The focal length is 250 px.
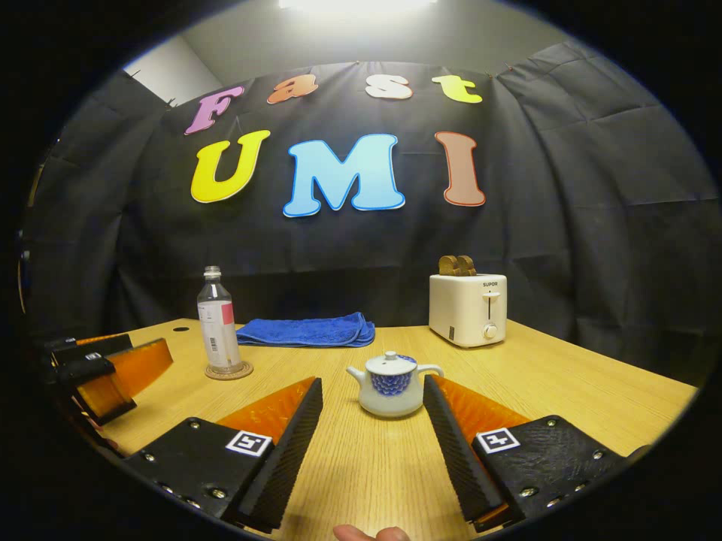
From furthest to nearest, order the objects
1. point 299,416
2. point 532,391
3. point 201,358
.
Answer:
point 201,358 > point 532,391 > point 299,416

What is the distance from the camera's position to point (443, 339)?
0.535 meters

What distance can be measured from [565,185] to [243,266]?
1.116 m

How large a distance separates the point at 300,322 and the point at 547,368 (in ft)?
1.991

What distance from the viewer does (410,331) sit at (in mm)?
628

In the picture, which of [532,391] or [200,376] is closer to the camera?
[532,391]

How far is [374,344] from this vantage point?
1.750 ft

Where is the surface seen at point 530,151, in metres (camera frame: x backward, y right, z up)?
(-0.644, 0.640, 0.527)

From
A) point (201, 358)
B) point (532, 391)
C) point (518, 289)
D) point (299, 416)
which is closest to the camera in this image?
point (299, 416)

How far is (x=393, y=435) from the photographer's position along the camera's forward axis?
7.82 inches

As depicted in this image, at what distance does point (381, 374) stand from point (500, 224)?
2.245 feet

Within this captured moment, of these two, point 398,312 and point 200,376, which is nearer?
point 200,376

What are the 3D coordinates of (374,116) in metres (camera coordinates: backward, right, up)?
(-0.688, 0.042, 0.616)

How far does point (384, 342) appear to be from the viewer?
0.549 metres

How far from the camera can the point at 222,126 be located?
69.4 cm

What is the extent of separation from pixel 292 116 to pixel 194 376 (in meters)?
0.940

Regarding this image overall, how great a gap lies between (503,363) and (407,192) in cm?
57.3

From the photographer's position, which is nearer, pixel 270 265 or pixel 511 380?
pixel 511 380

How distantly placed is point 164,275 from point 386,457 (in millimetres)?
917

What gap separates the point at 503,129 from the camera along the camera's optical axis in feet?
2.184

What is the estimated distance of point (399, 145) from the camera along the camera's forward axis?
681 mm

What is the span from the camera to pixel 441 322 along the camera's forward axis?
540mm

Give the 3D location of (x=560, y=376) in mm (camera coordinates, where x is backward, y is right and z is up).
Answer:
(-245, 312, -187)
